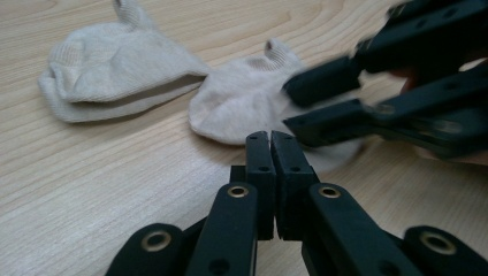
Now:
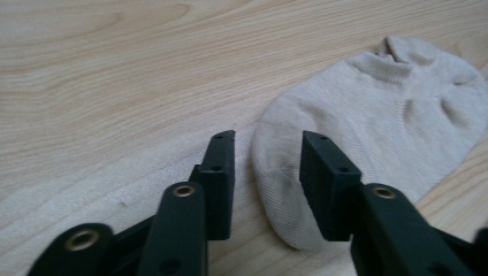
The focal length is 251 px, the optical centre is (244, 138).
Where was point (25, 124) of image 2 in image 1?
out of view
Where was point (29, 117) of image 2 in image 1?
out of view
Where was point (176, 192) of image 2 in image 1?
on the gripper
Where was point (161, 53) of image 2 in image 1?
[26, 34]
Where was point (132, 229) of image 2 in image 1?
on the gripper
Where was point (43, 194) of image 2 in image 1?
out of view
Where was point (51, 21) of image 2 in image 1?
out of view
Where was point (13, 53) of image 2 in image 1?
out of view
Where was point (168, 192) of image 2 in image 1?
on the gripper
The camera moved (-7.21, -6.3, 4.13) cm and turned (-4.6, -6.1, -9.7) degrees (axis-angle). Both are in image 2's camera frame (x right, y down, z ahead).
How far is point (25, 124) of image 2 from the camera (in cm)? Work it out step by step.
In image 1: out of view, so can't triangulate
Depth ≈ 10.8 cm
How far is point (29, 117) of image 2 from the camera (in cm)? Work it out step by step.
In image 1: out of view, so can't triangulate
Depth ≈ 11.0 cm
